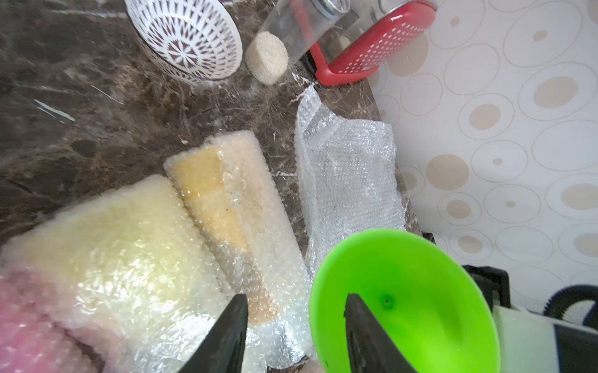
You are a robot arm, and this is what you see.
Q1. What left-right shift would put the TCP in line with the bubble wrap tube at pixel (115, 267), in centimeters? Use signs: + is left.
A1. +10.8

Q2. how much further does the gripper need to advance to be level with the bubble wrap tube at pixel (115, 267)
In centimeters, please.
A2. 2.9

